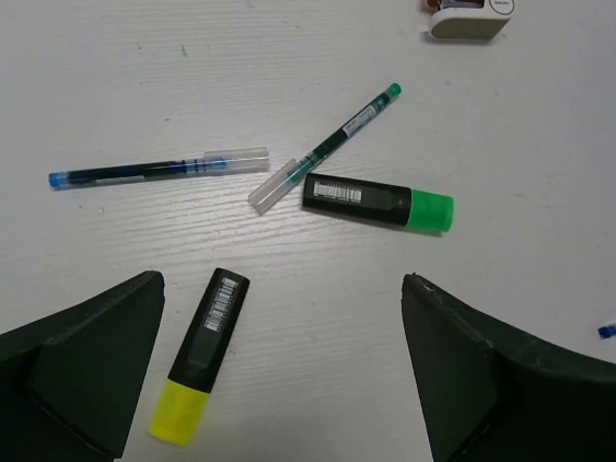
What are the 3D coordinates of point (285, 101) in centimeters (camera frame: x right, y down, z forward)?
(-1.7, -9.3, 30.9)

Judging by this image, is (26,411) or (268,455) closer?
(26,411)

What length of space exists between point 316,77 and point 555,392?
0.291 metres

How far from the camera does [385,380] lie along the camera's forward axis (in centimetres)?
28.7

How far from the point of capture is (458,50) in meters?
0.343

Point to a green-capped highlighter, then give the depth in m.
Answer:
(378, 201), 0.293 m

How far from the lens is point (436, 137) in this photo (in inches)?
12.83

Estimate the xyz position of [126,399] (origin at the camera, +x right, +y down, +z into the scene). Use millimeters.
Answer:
(-51, 47, 117)

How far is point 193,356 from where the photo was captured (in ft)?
0.832

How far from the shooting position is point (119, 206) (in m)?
0.276

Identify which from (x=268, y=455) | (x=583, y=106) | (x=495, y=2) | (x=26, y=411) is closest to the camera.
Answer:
(x=26, y=411)

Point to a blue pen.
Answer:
(157, 169)

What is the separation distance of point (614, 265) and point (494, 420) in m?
0.324

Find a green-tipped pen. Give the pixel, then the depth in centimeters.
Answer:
(332, 148), 30.3 centimeters

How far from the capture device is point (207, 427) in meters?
0.262

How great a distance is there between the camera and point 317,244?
0.295m

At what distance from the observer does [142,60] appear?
295mm

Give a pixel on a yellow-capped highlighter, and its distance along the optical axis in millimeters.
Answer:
[200,350], 255 millimeters

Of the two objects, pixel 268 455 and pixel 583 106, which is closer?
pixel 268 455

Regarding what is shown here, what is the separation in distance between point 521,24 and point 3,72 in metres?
0.394

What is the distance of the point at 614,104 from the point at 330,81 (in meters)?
0.242
